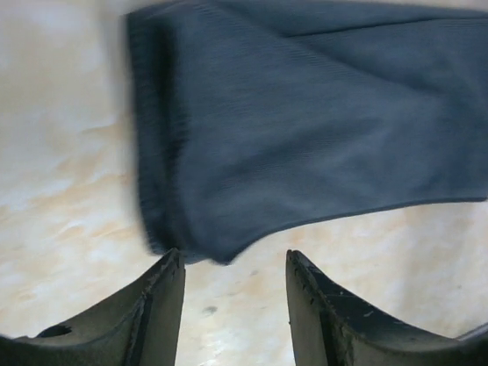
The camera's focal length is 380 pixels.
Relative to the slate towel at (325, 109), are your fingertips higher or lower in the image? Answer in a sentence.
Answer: The fingertips are lower in the image.
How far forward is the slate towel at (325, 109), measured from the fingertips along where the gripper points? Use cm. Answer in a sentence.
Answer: The fingertips would come level with the slate towel at (325, 109) after a forward move of 13.4 cm.
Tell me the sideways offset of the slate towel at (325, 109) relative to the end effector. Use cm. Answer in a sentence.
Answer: The lateral offset of the slate towel at (325, 109) from the gripper fingertips is 6.0 cm right.
